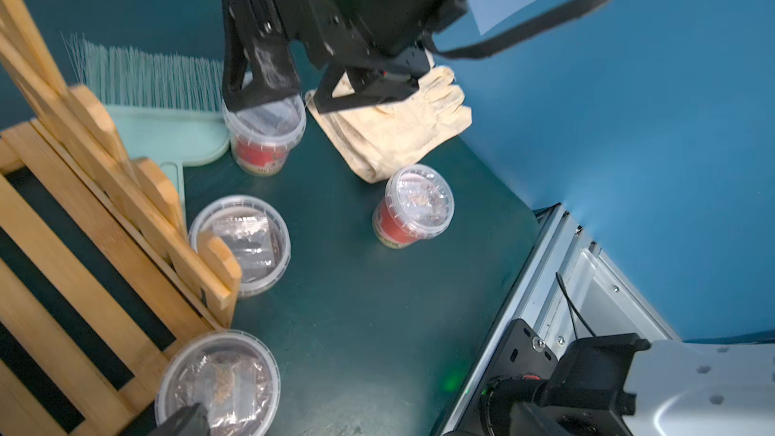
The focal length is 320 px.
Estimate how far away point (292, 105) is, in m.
0.27
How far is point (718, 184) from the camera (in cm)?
35.0
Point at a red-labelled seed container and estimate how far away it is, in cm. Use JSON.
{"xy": [265, 128], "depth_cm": 25.8}
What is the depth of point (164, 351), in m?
0.23
